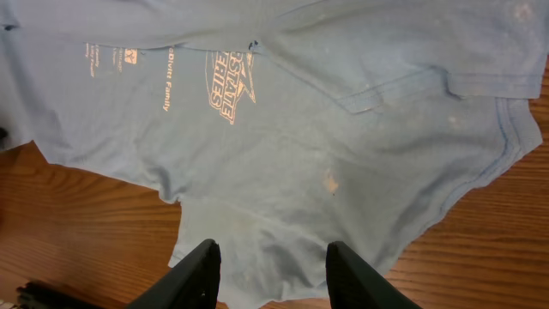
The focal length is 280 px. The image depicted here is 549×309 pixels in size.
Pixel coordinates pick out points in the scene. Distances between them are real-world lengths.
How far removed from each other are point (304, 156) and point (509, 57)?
17.6 cm

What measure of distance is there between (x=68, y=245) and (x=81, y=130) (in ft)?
0.621

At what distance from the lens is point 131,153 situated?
1.146ft

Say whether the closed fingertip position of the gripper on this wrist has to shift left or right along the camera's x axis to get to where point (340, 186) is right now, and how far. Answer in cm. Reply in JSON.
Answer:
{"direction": "right", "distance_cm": 6.5}

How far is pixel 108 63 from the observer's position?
0.343 meters

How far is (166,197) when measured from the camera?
0.324m

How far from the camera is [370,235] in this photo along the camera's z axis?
10.13 inches

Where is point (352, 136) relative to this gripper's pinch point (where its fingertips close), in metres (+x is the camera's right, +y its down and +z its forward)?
(0.073, -0.050, 0.157)

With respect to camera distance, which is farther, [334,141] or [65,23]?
[65,23]

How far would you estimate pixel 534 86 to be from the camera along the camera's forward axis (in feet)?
0.662

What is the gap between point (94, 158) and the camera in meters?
0.375

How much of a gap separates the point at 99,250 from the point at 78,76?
0.245 m

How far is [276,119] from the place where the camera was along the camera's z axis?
27.6cm

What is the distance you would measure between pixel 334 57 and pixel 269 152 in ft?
0.356

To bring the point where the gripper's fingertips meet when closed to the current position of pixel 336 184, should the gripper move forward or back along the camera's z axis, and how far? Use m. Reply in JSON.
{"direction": "forward", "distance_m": 0.168}

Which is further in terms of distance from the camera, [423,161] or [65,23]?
[65,23]

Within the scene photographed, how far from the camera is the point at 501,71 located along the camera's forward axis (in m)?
0.207

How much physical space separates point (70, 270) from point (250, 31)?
1.487 ft

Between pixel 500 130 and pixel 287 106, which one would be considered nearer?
pixel 500 130

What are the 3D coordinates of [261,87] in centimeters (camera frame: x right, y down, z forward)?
(-1.1, -6.5, 27.7)

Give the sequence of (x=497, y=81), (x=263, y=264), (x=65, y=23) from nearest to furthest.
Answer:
(x=497, y=81)
(x=263, y=264)
(x=65, y=23)

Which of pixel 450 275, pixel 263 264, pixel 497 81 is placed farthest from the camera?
pixel 263 264

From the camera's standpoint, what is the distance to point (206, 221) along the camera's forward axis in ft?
1.057

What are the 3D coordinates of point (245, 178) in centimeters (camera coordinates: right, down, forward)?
(-2.8, 2.7, 29.7)

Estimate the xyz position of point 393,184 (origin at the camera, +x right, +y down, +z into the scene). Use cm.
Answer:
(10.7, 2.8, 24.5)

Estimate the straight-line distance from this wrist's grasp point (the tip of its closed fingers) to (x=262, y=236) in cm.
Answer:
21.0

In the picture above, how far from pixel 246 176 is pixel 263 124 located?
59 mm
